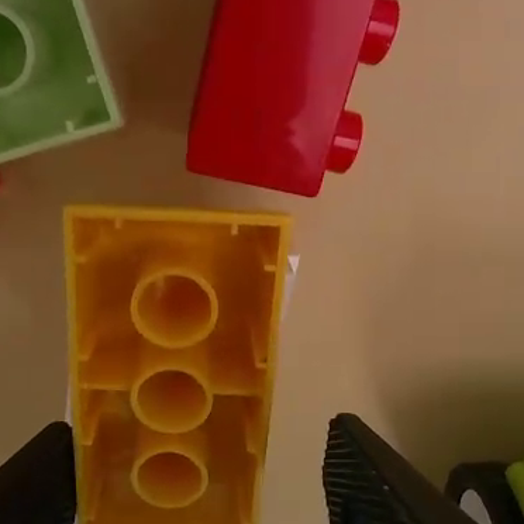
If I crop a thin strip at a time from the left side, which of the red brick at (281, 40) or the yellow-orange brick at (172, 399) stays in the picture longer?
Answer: the red brick
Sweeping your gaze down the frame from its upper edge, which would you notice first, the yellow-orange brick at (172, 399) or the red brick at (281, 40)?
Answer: the red brick
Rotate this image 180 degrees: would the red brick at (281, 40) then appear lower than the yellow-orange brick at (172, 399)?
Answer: yes
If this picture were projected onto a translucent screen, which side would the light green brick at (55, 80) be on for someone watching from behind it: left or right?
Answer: right
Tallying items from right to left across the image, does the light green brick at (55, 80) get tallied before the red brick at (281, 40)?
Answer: no
